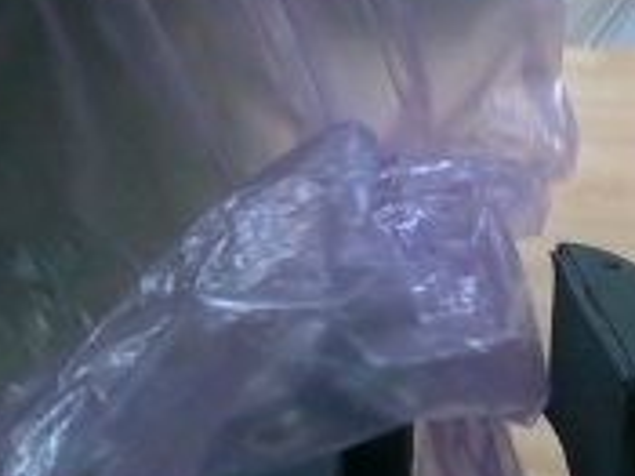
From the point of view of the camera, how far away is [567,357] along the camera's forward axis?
0.086 metres

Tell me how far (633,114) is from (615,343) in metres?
0.388

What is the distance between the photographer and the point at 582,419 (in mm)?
81

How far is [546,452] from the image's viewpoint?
24.8 centimetres

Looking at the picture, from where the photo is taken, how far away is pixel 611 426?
2.85 inches

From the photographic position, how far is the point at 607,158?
39.2 cm

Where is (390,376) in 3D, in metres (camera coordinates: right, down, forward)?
(0.007, 0.014, 0.077)

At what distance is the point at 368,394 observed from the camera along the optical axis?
0.076 metres

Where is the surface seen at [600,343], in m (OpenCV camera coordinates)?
(0.028, 0.010, 0.075)

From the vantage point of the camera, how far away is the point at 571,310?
0.279ft

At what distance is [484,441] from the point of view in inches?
3.92

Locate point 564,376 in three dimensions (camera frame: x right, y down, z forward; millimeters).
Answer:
(28, 16, 87)

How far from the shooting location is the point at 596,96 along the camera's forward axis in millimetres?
453
